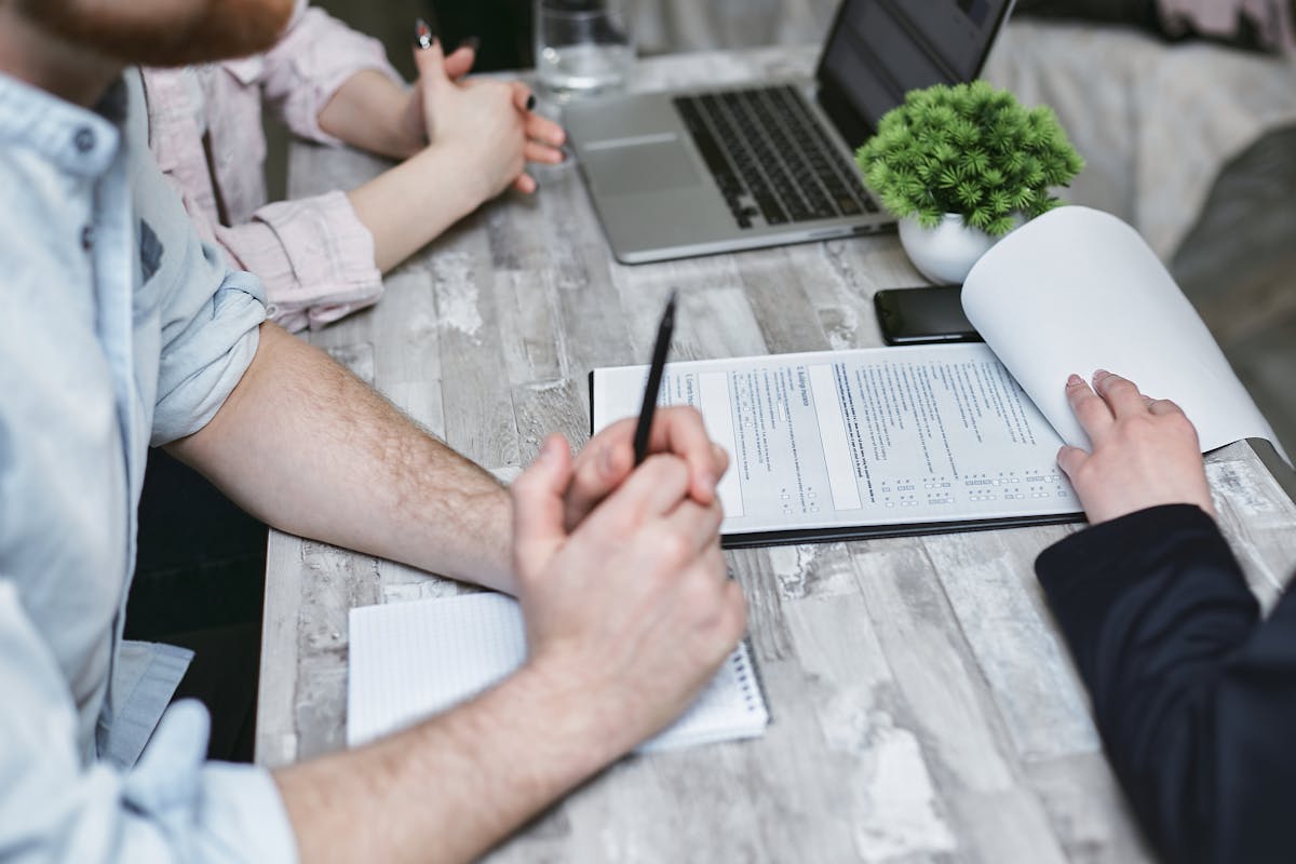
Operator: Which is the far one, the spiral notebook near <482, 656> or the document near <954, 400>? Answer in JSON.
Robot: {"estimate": "document"}
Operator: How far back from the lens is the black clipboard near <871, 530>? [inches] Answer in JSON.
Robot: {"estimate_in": 32.5}
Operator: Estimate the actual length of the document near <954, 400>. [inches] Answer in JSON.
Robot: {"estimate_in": 12.0}
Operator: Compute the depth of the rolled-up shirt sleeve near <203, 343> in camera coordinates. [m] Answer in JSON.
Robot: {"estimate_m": 0.855}
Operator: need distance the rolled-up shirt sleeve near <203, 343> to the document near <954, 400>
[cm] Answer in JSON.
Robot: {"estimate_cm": 37.1}
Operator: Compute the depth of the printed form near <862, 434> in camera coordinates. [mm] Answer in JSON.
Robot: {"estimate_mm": 867}
